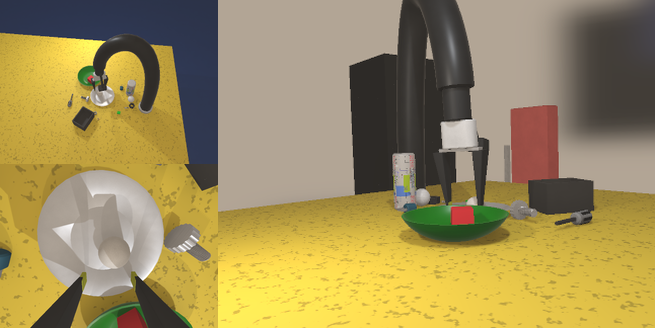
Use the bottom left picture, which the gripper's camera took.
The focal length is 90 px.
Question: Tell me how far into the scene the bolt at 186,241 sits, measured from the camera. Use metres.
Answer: About 0.105 metres.

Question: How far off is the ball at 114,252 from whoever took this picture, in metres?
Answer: About 0.096 metres.

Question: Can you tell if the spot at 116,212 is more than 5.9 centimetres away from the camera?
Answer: Yep.

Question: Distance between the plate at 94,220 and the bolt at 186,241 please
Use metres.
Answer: About 0.113 metres.

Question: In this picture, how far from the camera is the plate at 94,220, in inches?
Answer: About 5.0 inches.

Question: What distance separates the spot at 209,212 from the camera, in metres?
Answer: About 0.135 metres.

